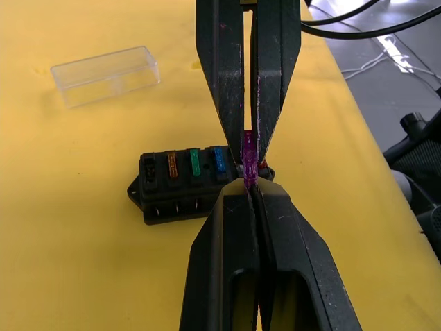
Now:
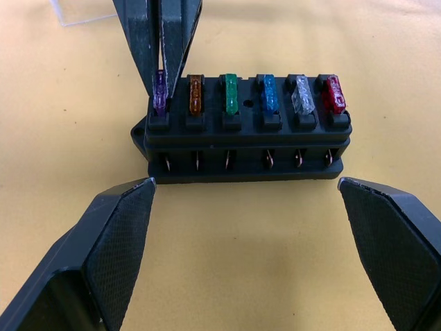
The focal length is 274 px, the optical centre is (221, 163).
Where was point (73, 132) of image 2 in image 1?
[86, 189]
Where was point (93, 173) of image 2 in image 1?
[103, 218]
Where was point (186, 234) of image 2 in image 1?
[172, 255]
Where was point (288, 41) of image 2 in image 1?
hidden
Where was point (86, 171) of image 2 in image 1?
[98, 217]
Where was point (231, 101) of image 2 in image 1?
[196, 168]
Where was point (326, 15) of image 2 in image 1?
hidden
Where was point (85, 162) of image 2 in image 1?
[97, 210]
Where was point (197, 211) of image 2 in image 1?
[177, 238]
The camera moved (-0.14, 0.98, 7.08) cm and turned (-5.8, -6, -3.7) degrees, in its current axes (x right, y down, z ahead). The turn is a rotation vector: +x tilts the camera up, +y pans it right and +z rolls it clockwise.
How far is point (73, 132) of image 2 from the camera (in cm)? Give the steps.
Match in image 1: (86, 189)
Lens distortion: small
Without the rotation = (86, 189) rotated by (5.8, 6, 3.7) degrees = (120, 153)
Disparity in x = 120 - 73 = 47 px
Pixels from centre = 120 - 221 = -101 px
Depth = (focal length * move right - pixels from centre * move ahead) / disparity = (274 * (-0.14) - (-101) * 7.08) / 47 = (-38.36 - (-715.08)) / 47 = 676.72 / 47 = 14.4 cm
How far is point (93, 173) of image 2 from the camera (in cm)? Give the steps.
Match in image 1: (103, 218)
Lens distortion: small
Without the rotation = (103, 218) rotated by (5.8, 6, 3.7) degrees = (135, 182)
Disparity in x = 135 - 93 = 42 px
Pixels from centre = 135 - 221 = -86 px
Depth = (focal length * move right - pixels from centre * move ahead) / disparity = (274 * (-0.14) - (-86) * 7.08) / 42 = (-38.36 - (-608.88)) / 42 = 570.52 / 42 = 13.6 cm
